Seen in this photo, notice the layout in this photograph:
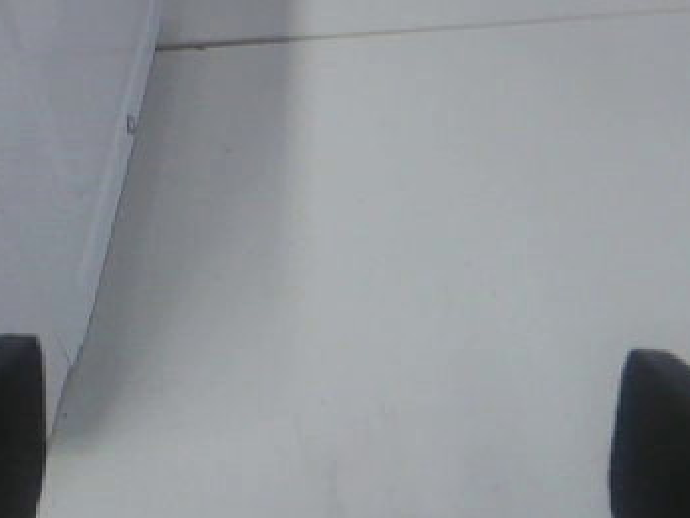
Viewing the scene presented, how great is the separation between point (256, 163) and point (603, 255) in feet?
0.53

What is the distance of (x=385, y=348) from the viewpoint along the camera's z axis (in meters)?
0.39

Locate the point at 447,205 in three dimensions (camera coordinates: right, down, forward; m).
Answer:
(0.045, -0.024, 0.436)

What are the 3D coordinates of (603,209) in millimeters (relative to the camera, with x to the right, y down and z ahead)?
(111, -21, 427)

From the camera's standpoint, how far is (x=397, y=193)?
44.3cm

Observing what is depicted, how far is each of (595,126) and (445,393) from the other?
164 mm

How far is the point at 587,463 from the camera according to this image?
34.9 cm

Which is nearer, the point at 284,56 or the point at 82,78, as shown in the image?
the point at 82,78

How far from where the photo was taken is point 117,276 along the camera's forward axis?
0.42m

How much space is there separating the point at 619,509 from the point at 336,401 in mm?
254

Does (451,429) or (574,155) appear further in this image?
(574,155)

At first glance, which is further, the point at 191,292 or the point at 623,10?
the point at 623,10

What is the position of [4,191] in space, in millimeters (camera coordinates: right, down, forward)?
(-108, -22, 316)

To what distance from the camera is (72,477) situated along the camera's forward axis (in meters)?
0.36

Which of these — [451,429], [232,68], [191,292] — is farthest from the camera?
[232,68]

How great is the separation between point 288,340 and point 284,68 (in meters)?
0.18

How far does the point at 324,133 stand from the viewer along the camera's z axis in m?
0.47

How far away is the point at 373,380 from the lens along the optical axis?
378mm

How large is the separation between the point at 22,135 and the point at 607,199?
0.24m

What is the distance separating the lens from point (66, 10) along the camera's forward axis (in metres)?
0.38

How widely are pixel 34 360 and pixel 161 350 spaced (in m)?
0.28

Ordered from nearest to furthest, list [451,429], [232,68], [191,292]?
1. [451,429]
2. [191,292]
3. [232,68]

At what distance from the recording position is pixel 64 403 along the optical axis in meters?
0.38
